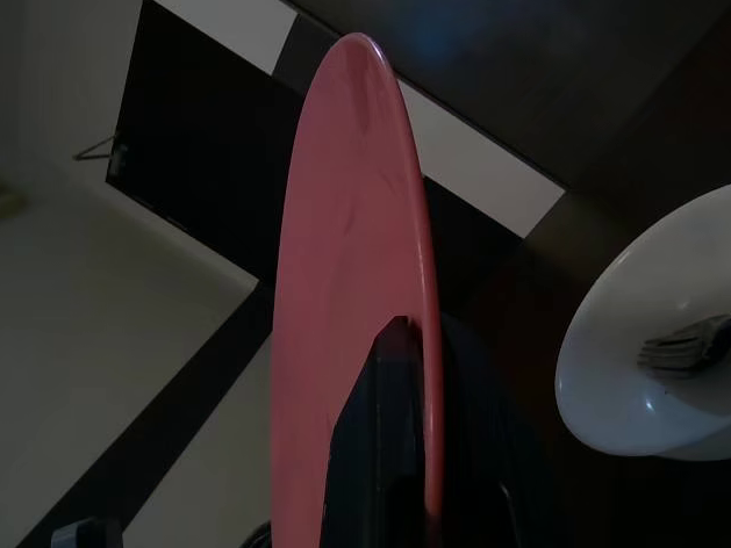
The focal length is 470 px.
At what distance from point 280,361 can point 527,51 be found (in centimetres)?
87.3

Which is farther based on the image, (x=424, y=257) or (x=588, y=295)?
(x=588, y=295)

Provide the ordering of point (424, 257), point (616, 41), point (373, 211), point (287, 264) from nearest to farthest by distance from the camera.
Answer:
point (424, 257)
point (373, 211)
point (287, 264)
point (616, 41)

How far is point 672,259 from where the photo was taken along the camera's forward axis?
26.0 cm

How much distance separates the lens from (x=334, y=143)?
0.163m

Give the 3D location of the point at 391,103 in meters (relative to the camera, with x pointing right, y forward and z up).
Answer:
(0.005, 0.095, 0.034)

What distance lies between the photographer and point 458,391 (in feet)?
0.244

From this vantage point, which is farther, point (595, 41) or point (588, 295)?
point (595, 41)

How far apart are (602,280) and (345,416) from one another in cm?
25.9

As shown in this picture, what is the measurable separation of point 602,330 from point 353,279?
0.201 meters

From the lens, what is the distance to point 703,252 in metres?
0.250

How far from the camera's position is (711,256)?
0.815ft

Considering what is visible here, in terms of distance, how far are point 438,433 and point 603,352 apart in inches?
9.92

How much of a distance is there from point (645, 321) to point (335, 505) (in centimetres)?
26.8

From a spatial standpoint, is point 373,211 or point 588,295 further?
point 588,295

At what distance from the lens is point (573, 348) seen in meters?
0.292

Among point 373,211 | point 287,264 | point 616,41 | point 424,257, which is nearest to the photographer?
point 424,257

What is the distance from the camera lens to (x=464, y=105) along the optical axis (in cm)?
94.6

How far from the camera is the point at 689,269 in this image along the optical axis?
0.257 metres

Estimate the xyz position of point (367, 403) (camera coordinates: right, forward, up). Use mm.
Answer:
(0, 74, -20)

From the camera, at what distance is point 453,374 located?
0.253 ft

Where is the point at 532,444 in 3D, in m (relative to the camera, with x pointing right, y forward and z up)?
(0.025, 0.070, -0.025)

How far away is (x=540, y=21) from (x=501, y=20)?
72mm
